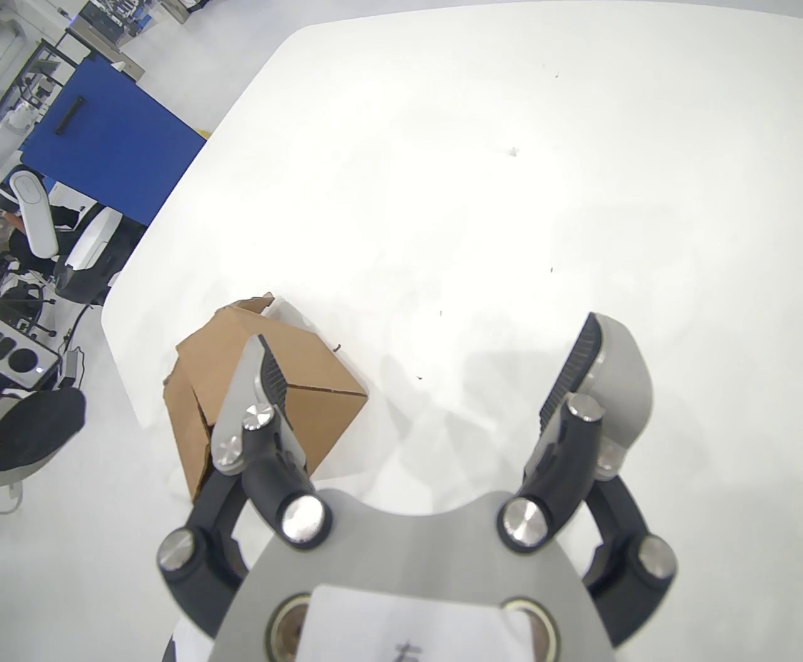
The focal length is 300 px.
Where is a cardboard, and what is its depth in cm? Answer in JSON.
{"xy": [324, 399], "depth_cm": 17.6}
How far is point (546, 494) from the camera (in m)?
0.067
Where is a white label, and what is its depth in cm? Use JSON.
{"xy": [347, 624], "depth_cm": 4.3}
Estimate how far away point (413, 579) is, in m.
0.049
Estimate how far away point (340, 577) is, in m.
0.049
